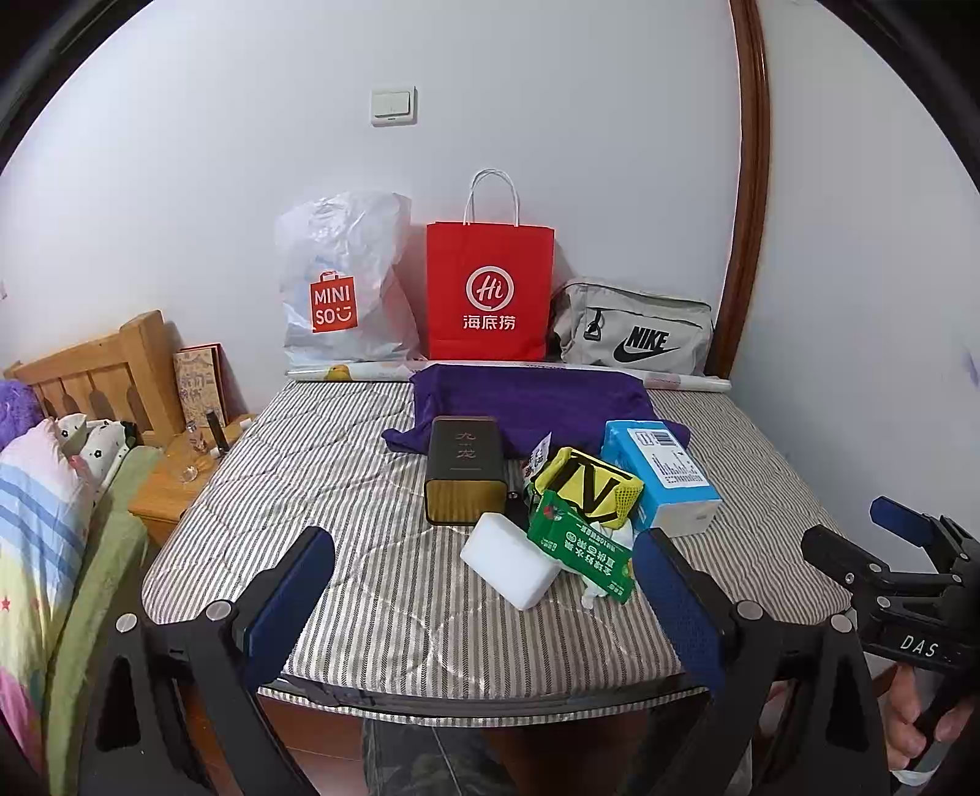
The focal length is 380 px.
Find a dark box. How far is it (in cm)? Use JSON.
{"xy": [466, 469], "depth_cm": 36.2}
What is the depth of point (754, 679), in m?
0.04
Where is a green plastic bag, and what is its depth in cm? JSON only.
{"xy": [582, 548], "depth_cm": 30.2}
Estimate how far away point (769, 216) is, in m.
0.57
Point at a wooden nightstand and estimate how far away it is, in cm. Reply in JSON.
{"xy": [178, 478], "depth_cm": 64.0}
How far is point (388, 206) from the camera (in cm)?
55.4
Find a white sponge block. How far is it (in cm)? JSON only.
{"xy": [509, 567], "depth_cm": 29.4}
